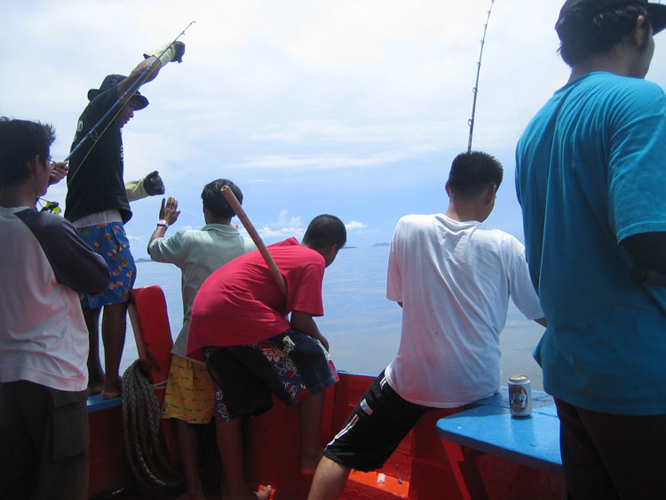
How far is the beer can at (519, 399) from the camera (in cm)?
177.1
